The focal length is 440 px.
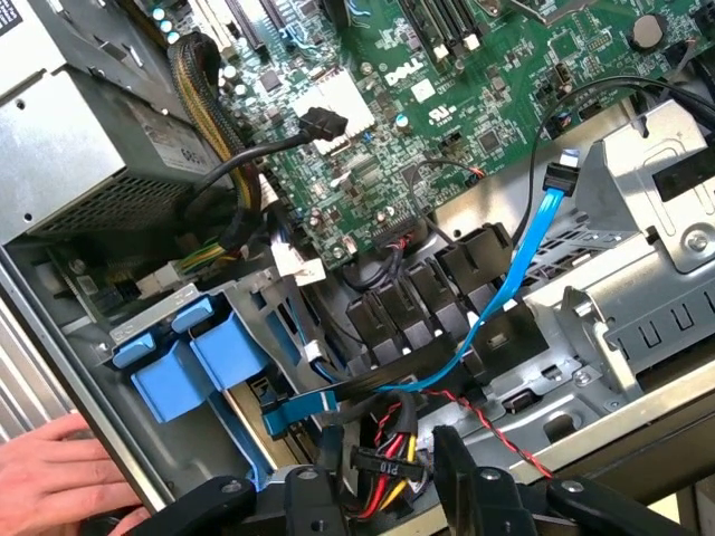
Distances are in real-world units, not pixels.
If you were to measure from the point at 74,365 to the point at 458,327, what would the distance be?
0.19m

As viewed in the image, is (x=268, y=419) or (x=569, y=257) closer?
(x=268, y=419)

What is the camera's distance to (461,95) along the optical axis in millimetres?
308

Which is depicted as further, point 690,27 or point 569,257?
point 690,27

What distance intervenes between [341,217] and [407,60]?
0.390 feet

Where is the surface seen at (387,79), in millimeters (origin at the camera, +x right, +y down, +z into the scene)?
(21, -136, 309)

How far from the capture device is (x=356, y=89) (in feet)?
0.98

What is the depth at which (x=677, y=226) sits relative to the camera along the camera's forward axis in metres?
0.23

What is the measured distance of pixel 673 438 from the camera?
0.570 ft

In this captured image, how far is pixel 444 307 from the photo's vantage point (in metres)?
0.25

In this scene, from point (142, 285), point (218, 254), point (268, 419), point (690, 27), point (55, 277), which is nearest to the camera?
point (268, 419)

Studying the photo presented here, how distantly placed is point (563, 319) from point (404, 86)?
0.19m

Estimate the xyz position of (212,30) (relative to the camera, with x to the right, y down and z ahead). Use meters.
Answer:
(-0.098, -0.166, 0.297)

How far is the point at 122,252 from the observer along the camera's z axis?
237mm

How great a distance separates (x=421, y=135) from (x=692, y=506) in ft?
0.96

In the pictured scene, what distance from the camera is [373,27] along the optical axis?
0.30m

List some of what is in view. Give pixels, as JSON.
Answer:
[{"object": "blue data cable", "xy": [508, 279]}]

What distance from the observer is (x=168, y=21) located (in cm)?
30.0
